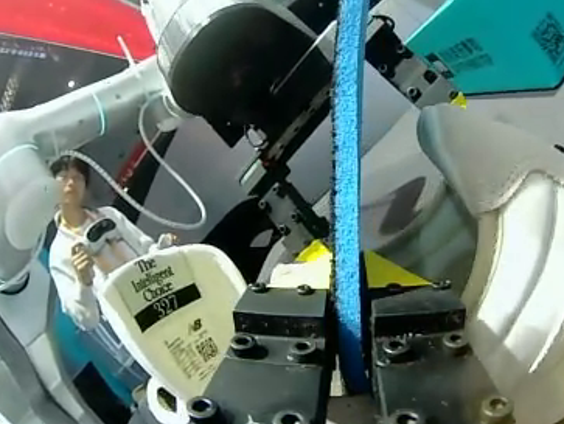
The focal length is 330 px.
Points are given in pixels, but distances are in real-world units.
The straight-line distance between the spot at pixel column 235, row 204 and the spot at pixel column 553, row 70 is 105.2 in.
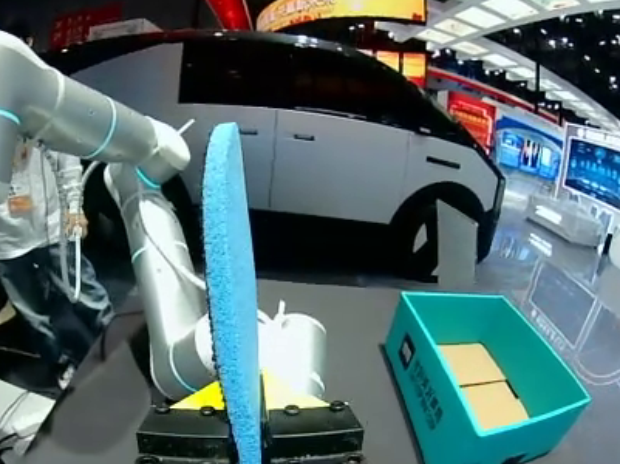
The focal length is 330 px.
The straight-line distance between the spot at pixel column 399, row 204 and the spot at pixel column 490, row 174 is 38.7 in.
